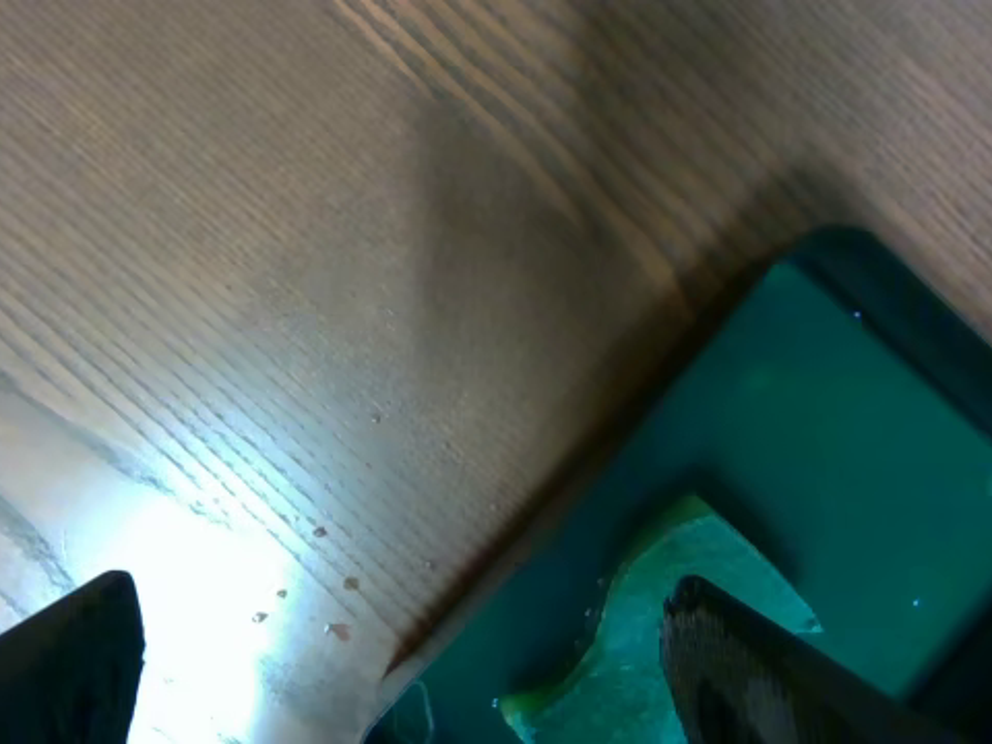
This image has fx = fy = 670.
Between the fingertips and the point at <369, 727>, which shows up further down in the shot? The point at <369, 727>.
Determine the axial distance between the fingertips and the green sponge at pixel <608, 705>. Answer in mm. 117 mm.
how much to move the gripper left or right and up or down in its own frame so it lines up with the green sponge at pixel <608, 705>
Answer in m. Right 0.086 m and down 0.173 m.
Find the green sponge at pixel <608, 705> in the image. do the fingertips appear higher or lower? Higher.
